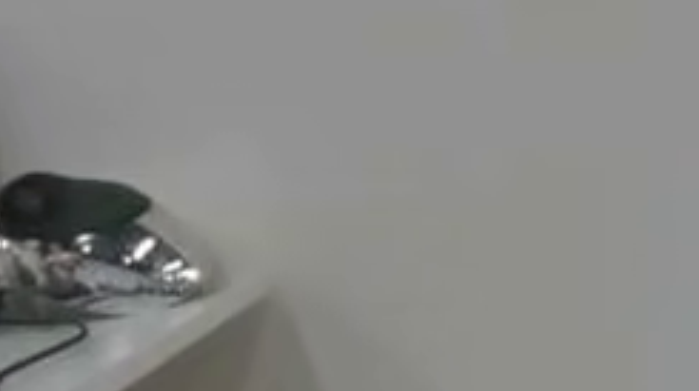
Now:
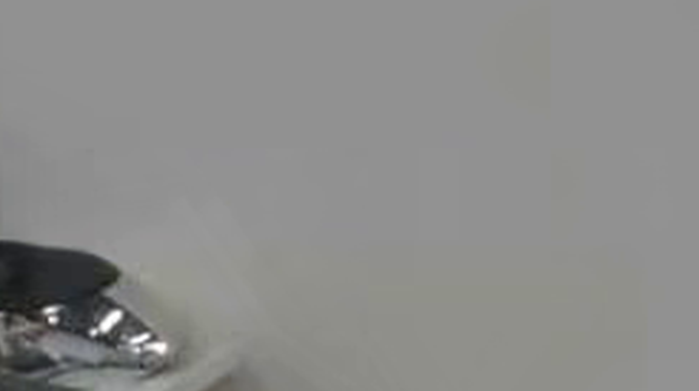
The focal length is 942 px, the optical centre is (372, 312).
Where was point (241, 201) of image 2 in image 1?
[268, 130]
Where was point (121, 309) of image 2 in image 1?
[153, 237]
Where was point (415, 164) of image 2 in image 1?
[440, 89]
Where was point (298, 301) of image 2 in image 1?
[325, 228]
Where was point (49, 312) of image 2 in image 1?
[83, 241]
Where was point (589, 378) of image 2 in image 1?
[613, 300]
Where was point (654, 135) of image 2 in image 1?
[680, 56]
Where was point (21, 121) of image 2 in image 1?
[49, 54]
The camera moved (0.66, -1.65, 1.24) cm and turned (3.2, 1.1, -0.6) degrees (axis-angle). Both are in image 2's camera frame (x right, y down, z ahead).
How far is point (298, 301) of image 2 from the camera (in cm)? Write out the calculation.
In image 1: (325, 228)
Lens distortion: small
With the camera's turn undone = (325, 228) rotated by (-3.2, -1.1, 0.6) degrees = (308, 280)
Disparity in y = 280 - 301 = -21 px
Pixels from centre = 280 - 312 = -32 px
Depth = (focal length * move down - pixels from centre * move ahead) / disparity = (942 * (-1.65) - (-32) * 1.24) / (-21) = (-1554.3 - (-39.68)) / (-21) = -1514.62 / (-21) = 72.1 cm
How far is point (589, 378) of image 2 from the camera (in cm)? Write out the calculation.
In image 1: (613, 300)
Lens distortion: small
With the camera's turn undone = (613, 300) rotated by (-3.2, -1.1, 0.6) degrees = (594, 355)
Disparity in y = 355 - 378 = -23 px
Pixels from centre = 355 - 312 = 43 px
Depth = (focal length * move down - pixels from centre * move ahead) / disparity = (942 * (-1.65) - 43 * 1.24) / (-23) = (-1554.3 - 53.32) / (-23) = -1607.62 / (-23) = 69.9 cm
